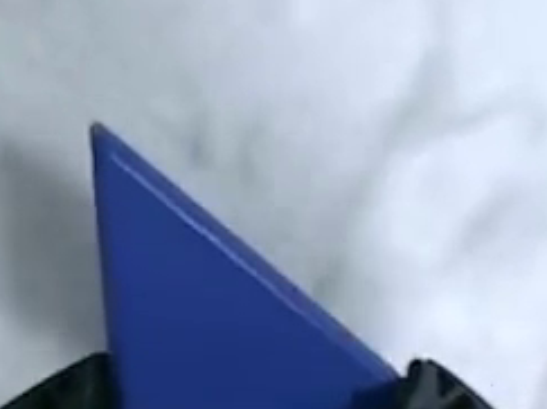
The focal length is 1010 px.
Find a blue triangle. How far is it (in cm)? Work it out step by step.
Pixel: (248, 394)
Edge pixels: (119, 399), (395, 374)
Apparent span = √((395 - 119)² + (399 - 374)²) = 277 px
Actual span ≈ 3.2 cm
Distance = focal length · actual span / apparent span = 1010 · 3.2 / 277 = 11.7 cm
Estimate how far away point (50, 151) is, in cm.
12.7
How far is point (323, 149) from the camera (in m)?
0.125
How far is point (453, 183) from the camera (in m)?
0.125
